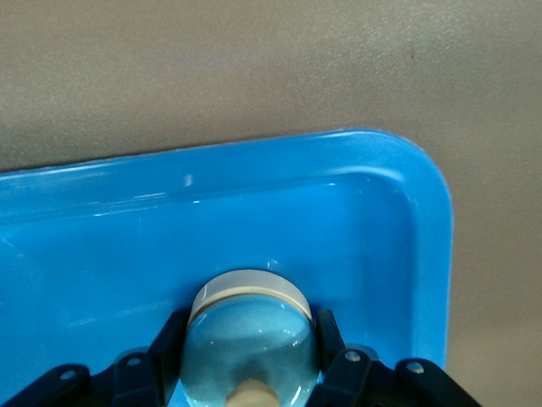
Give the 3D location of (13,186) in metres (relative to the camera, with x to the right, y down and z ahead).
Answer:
(-0.082, -0.006, 0.102)

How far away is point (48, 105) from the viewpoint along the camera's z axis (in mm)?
126

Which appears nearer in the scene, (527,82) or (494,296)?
(527,82)

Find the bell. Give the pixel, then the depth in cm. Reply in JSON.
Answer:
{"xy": [247, 335], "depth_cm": 12.4}

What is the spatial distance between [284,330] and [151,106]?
102 millimetres

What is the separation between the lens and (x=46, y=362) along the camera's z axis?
0.515 feet

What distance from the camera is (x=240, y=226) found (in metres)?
0.143

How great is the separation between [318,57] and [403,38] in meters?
0.034

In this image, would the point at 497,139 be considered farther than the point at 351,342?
No

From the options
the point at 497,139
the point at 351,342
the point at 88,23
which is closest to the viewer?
the point at 88,23

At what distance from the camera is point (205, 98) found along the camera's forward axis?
129 mm

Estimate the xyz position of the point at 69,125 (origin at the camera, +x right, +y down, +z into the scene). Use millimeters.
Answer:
(-81, -31, 129)

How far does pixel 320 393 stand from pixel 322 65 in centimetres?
11.3

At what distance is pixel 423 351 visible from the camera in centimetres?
13.3

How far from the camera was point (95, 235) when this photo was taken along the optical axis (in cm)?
14.0

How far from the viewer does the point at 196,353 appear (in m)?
0.127

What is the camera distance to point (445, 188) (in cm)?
11.3

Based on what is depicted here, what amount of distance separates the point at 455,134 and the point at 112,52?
5.61 inches
